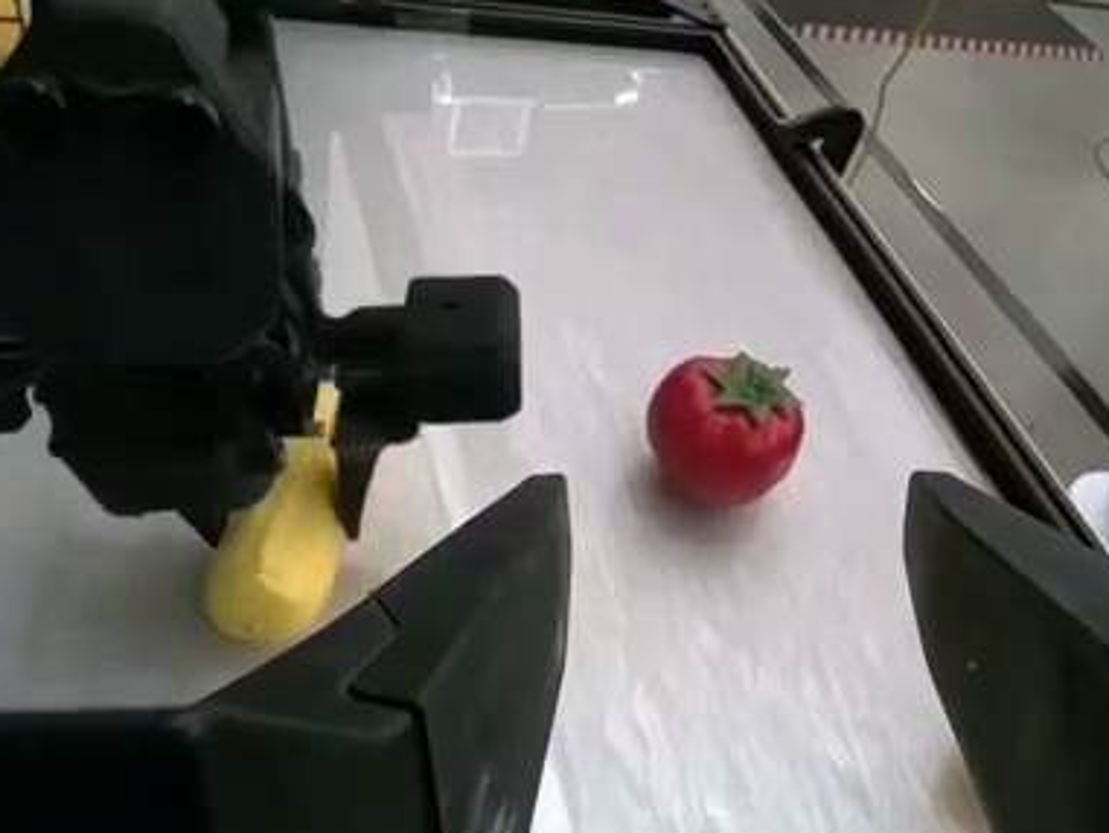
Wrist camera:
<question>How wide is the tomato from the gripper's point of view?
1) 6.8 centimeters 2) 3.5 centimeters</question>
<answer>1)</answer>
